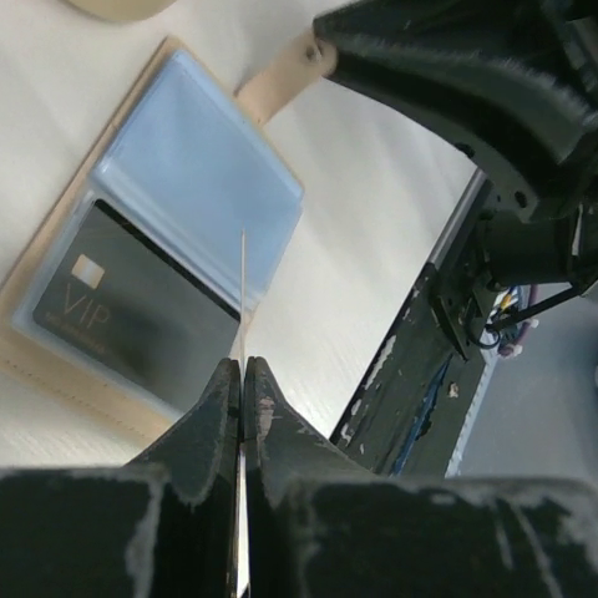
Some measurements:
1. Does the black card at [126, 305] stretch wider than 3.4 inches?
no
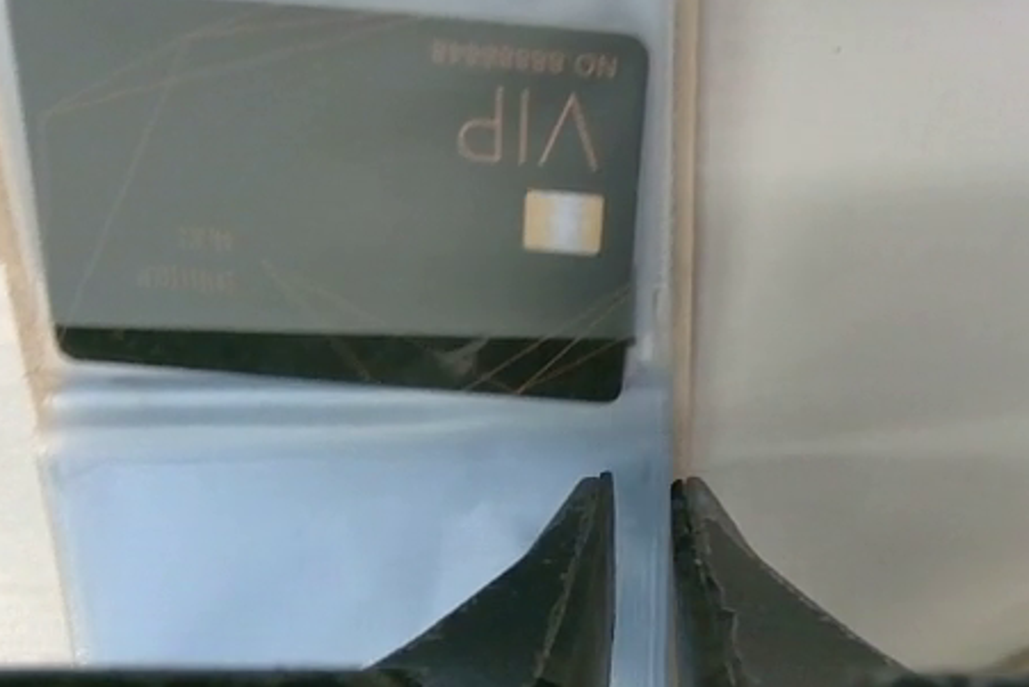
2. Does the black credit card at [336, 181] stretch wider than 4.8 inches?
no
